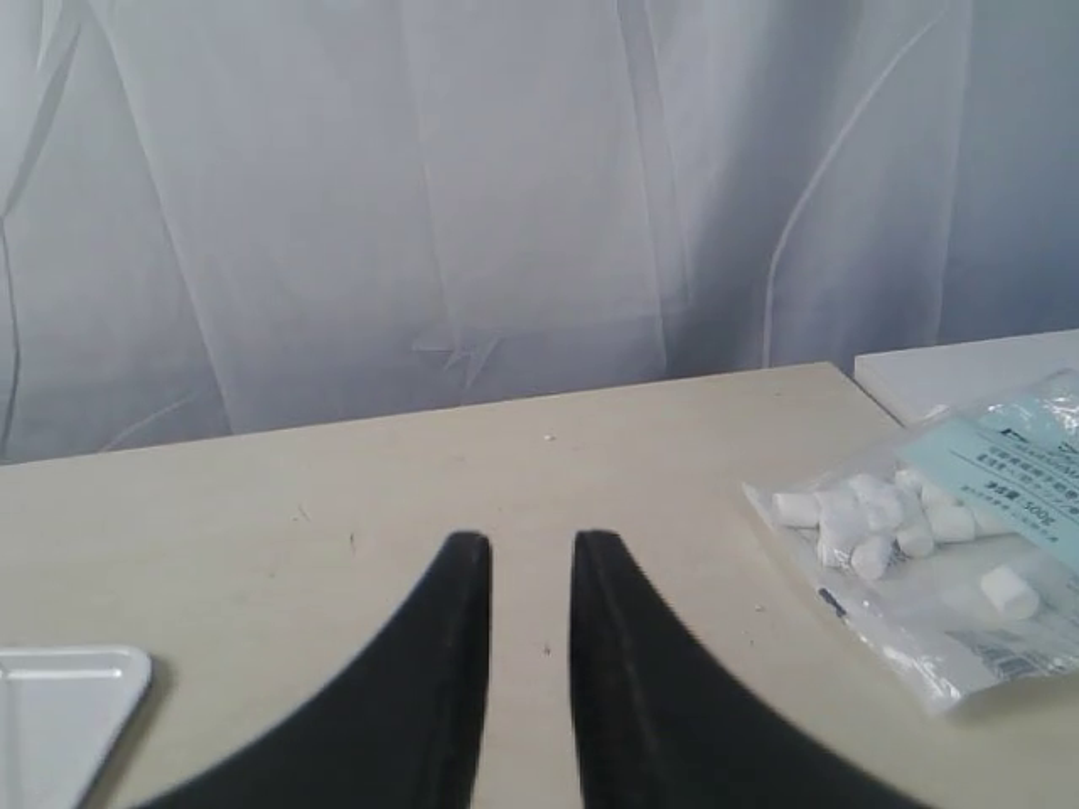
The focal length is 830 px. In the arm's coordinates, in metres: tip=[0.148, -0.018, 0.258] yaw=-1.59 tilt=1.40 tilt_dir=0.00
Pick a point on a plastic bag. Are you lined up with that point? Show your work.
Plastic bag: pixel (968, 607)
Where the gripper would land if lowered straight down: below the picture
Offset right in the picture: about 0.226 m
Offset up in the picture: about 0.255 m
Picture right, in the arm's axes = (cos(yaw), sin(yaw)) = (cos(-1.59), sin(-1.59)) = (-0.019, -1.000)
Picture up, in the arm's axes = (-sin(yaw), cos(yaw)) = (1.000, -0.019)
Move = offset right * picture right + offset up * picture up = 0.226 * (-0.019, -1.000) + 0.255 * (1.000, -0.019) = (0.251, -0.231) m
New position = tip + move = (0.148, -0.018) + (0.251, -0.231) = (0.399, -0.249) m
Length of the move = sqrt(0.251^2 + (-0.231)^2) = 0.341 m
Lined up (within 0.02 m)? 0.341 >= 0.02, so no
